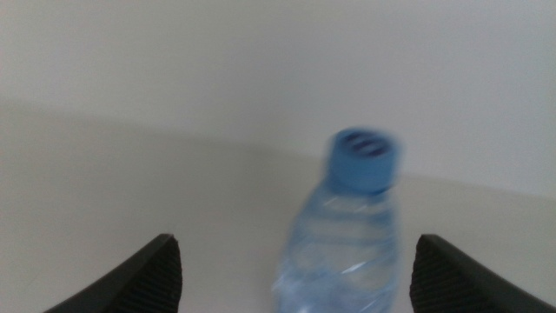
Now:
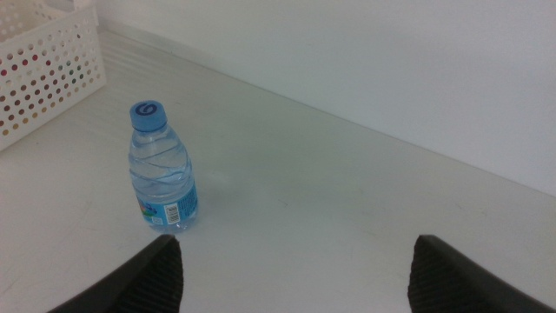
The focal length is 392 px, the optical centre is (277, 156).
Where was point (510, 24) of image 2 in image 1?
out of view
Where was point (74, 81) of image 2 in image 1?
out of view
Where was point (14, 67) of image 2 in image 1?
out of view
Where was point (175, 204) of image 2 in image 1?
out of view
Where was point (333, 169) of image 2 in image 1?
[123, 199]
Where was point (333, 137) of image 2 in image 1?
[130, 157]
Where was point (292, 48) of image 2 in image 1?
[49, 42]
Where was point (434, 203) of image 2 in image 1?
[269, 217]
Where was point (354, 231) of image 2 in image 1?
hidden
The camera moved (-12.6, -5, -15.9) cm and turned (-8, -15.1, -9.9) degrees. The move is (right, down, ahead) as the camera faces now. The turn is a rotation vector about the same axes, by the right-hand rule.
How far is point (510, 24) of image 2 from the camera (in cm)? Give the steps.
Same point in image 1: out of view, so can't triangulate
Estimated depth ≈ 44.7 cm
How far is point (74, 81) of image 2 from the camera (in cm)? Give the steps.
Same point in image 1: out of view, so can't triangulate
Estimated depth ≈ 60.9 cm
